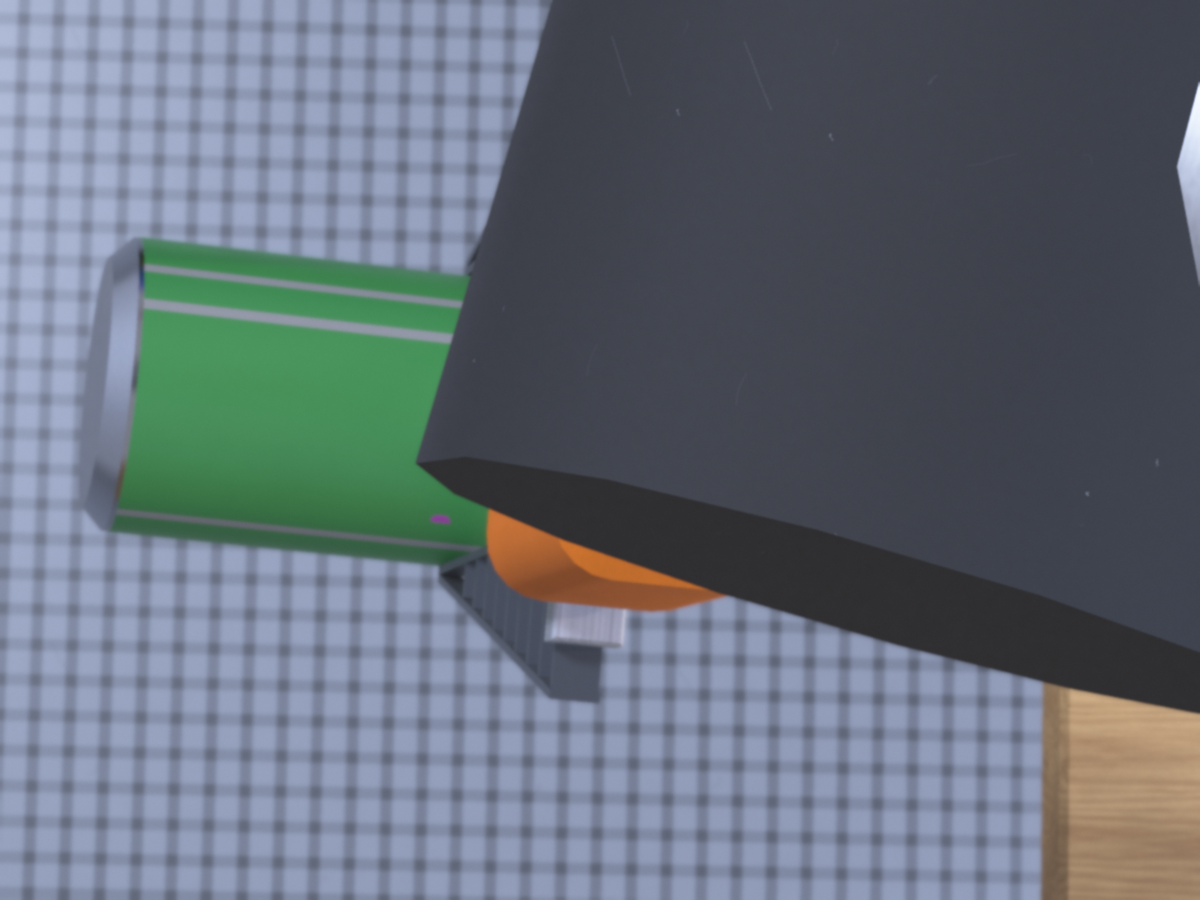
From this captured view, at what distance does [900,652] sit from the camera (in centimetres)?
167.1

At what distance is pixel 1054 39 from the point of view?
1.216ft

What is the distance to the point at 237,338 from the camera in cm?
68.0

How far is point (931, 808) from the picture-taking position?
1665mm

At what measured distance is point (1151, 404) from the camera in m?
0.371

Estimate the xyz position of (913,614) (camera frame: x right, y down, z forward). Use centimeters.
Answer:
(3.3, 1.8, 41.8)

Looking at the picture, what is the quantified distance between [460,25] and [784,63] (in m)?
1.323

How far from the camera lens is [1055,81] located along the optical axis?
370 millimetres

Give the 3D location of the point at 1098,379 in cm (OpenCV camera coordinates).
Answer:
(4.7, -0.7, 36.8)

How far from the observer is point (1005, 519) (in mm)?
366

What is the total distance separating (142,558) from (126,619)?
0.027 m

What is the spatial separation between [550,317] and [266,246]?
4.256ft

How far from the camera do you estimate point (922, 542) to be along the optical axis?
36.5cm

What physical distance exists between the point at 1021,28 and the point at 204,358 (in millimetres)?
326

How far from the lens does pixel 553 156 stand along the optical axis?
39.3 cm

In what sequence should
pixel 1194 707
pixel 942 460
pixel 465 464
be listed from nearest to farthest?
pixel 942 460, pixel 465 464, pixel 1194 707

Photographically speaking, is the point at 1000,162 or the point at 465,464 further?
the point at 465,464

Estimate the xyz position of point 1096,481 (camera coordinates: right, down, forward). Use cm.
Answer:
(4.7, 0.3, 36.8)

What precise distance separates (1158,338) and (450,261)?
4.312 feet

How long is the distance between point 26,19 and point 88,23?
2.6 cm

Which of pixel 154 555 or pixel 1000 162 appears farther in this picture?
pixel 154 555

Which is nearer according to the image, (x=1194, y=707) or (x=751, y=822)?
(x=1194, y=707)

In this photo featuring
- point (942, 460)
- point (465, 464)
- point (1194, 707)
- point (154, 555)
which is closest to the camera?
point (942, 460)
